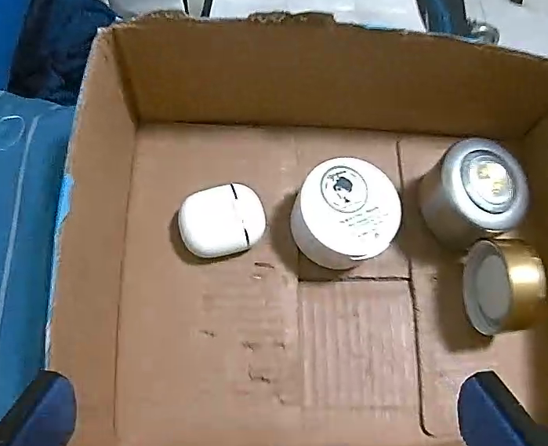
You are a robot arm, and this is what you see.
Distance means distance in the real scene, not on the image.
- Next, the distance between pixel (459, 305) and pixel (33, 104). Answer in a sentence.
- The vector from pixel (459, 305) to pixel (33, 104) has a length of 35.7 cm.
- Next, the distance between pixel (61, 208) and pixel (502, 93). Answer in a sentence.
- The vector from pixel (61, 208) to pixel (502, 93) has a length of 29.2 cm.
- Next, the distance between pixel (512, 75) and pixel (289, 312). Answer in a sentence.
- The vector from pixel (512, 75) to pixel (289, 312) has a length of 22.0 cm.
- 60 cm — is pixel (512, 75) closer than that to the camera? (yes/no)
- yes
